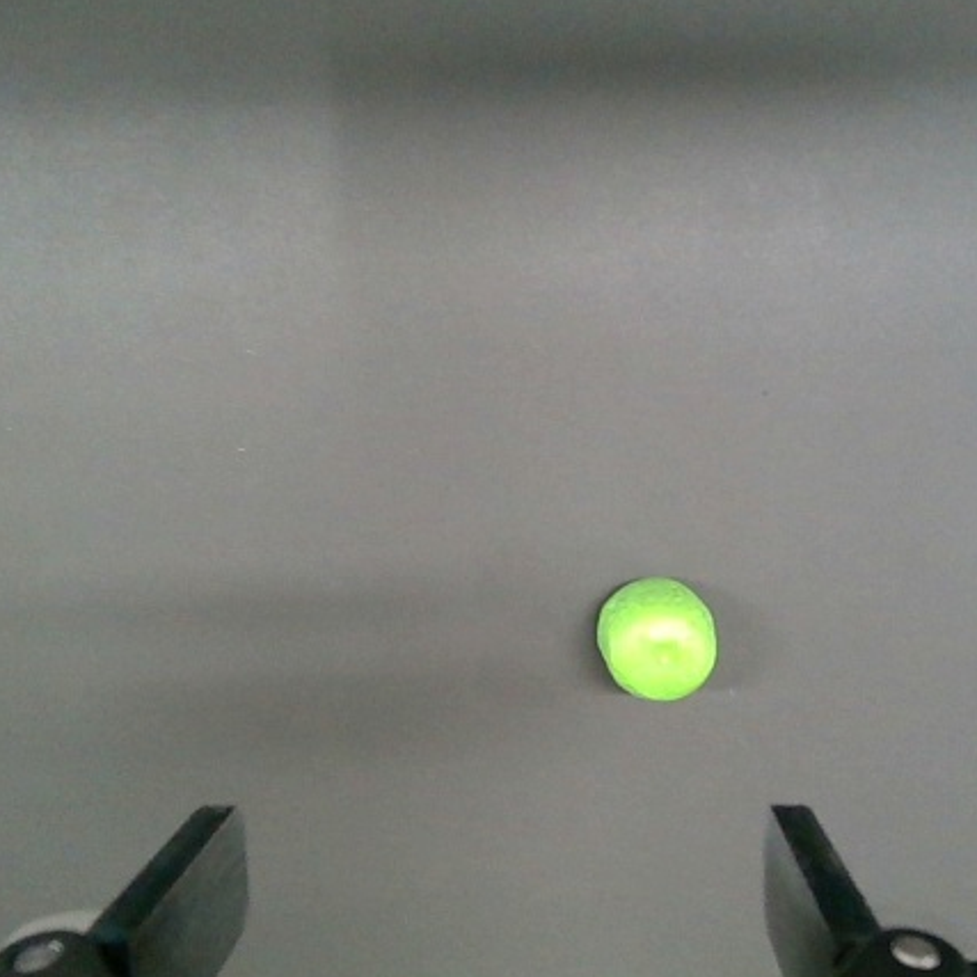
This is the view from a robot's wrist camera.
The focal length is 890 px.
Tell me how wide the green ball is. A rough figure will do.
3 in

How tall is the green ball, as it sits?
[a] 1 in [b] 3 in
b

